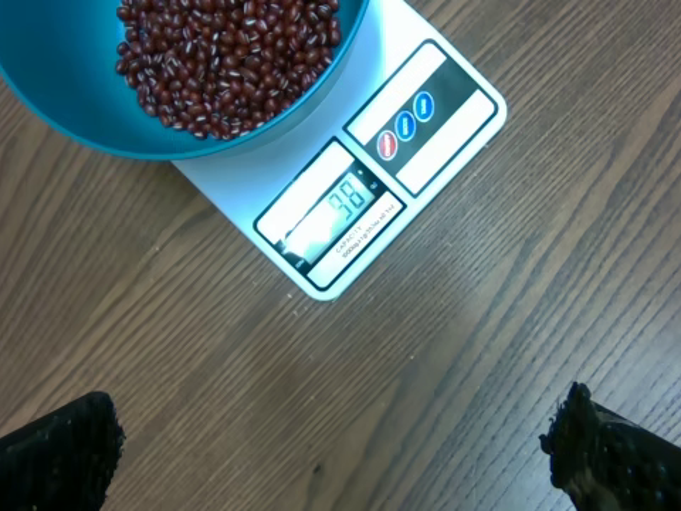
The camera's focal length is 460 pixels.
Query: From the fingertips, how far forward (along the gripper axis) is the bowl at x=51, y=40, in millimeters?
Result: About 166mm, forward only.
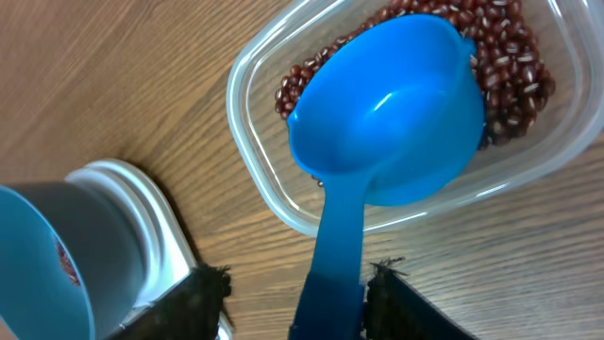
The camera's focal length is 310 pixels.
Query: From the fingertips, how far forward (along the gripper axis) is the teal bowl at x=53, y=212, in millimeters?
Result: About 115mm, forward only.
